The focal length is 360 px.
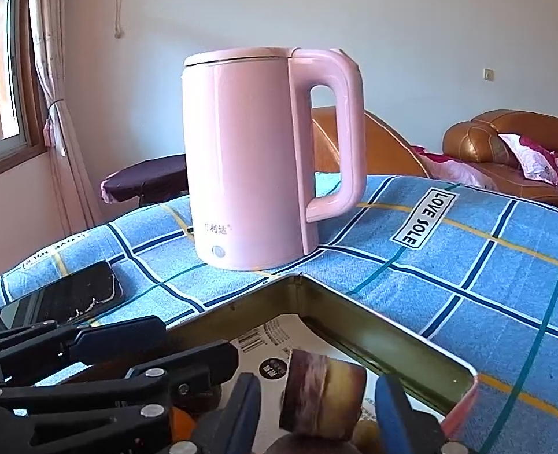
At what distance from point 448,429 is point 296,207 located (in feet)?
0.845

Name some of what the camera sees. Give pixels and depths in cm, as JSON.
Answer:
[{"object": "tin", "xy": [403, 361], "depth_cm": 18.7}]

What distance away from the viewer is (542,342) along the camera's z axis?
0.202 meters

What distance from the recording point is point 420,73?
2163 mm

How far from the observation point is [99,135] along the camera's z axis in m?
2.080

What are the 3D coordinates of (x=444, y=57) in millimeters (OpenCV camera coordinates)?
(1117, -1260, 2129)

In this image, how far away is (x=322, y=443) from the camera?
116 millimetres

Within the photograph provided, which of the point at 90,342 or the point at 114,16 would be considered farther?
the point at 114,16

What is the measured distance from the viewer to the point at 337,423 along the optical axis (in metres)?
0.113

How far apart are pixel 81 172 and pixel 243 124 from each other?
6.298 feet

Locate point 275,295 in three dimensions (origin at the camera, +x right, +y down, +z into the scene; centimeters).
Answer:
(-0.3, 4.8, 24.5)

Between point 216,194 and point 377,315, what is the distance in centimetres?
20.4

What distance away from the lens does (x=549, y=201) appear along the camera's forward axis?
1522 mm

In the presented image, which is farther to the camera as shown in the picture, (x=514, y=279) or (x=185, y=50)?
(x=185, y=50)

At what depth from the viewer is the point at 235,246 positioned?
1.136 ft

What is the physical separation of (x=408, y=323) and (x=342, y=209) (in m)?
0.130

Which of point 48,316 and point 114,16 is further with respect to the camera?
point 114,16

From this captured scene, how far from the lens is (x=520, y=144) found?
1839 mm
